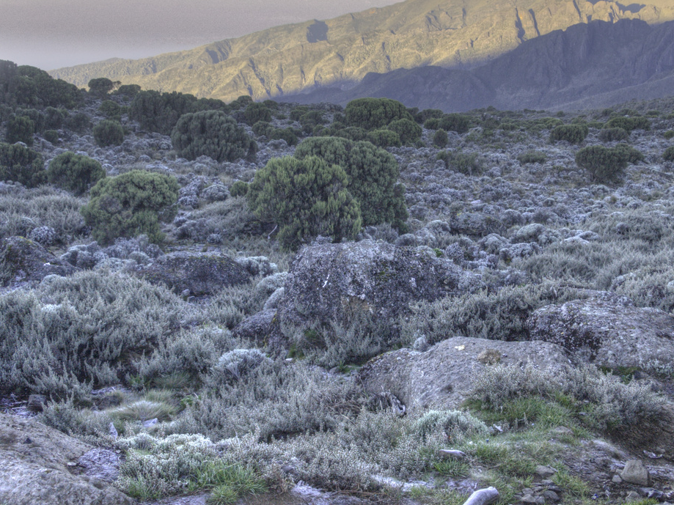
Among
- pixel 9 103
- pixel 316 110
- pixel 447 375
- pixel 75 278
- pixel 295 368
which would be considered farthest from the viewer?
pixel 316 110

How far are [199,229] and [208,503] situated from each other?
1150 cm

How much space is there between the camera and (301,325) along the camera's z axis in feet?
25.3

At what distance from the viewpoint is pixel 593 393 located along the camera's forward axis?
4.87 m

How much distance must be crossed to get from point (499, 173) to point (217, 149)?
44.7 ft

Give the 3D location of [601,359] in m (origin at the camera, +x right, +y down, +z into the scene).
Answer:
(2.81, 1.12, 5.73)

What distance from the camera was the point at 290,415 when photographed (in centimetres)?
508

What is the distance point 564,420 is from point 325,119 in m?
37.7

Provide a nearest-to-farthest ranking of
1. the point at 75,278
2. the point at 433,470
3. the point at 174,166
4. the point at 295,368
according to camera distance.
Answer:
1. the point at 433,470
2. the point at 295,368
3. the point at 75,278
4. the point at 174,166

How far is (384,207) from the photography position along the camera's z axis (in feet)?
51.2

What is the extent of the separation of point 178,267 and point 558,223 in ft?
36.4

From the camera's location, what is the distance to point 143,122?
3551 cm

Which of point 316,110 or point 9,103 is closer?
point 9,103

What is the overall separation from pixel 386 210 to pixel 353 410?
1073cm

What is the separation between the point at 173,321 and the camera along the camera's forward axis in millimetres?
8016

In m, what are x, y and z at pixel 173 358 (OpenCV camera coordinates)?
(-1.94, 1.25, 6.84)

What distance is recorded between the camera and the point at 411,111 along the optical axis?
154 ft

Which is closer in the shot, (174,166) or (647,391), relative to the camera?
(647,391)

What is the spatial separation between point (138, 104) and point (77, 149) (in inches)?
326

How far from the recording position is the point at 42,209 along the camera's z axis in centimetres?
1500

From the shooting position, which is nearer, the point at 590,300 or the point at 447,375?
the point at 447,375

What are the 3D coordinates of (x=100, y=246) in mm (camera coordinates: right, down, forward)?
(-5327, -179, 12837)

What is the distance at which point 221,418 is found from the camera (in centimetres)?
533
